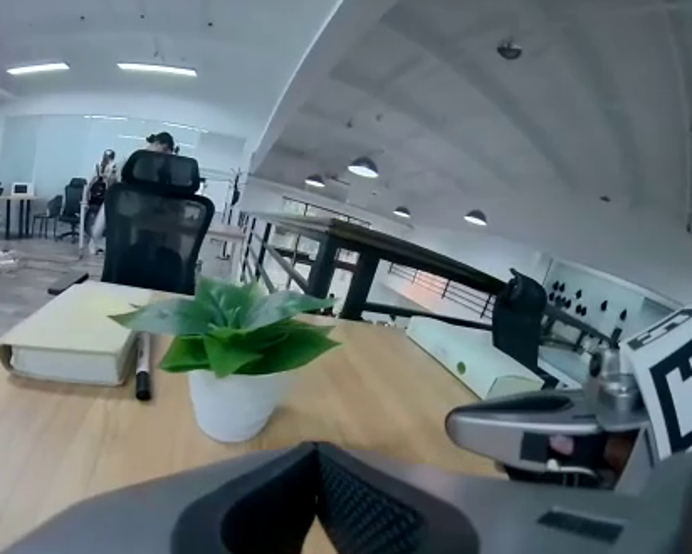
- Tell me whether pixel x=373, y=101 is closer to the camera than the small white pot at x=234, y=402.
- no
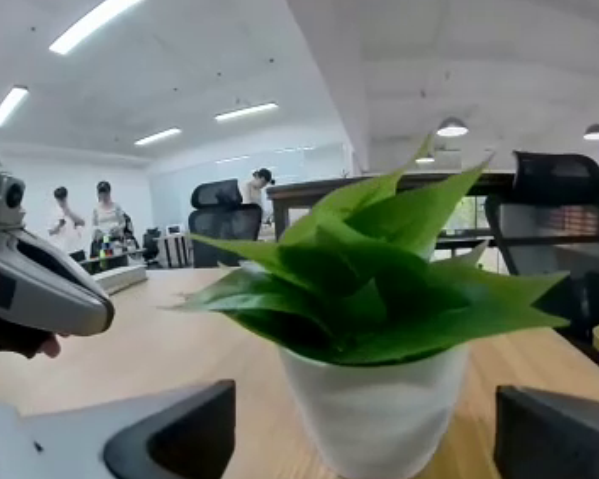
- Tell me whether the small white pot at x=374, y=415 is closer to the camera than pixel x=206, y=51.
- yes
